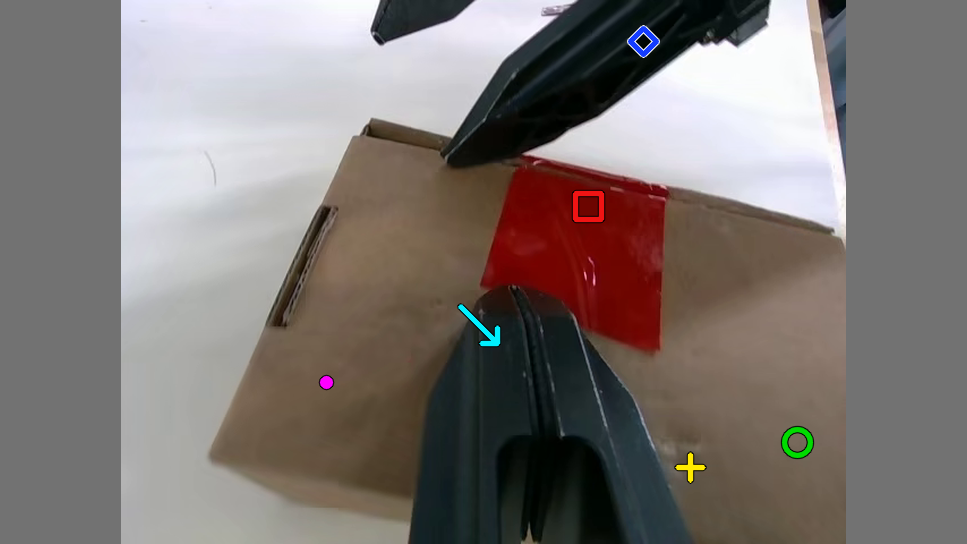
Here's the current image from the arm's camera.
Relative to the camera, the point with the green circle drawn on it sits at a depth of 0.092 m.
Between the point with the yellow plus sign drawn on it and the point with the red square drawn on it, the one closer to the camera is the point with the yellow plus sign drawn on it.
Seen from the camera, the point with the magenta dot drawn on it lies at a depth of 0.087 m.
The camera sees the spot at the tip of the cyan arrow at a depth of 0.068 m.
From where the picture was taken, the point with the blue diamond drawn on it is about 0.098 m away.
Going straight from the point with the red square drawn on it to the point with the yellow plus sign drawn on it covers 0.065 m.
